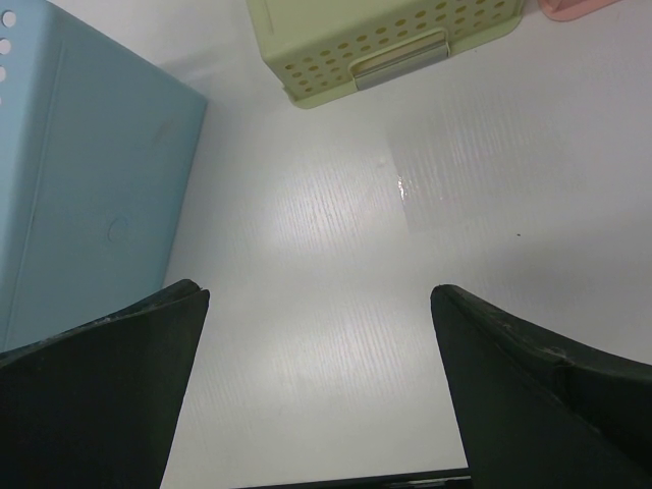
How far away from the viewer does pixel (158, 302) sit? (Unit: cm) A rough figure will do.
12
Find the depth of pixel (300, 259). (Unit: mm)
379
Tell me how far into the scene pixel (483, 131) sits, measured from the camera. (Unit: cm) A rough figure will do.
33
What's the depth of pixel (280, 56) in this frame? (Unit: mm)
292
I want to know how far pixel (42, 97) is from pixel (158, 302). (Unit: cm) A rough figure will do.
18
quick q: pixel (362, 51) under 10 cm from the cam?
no
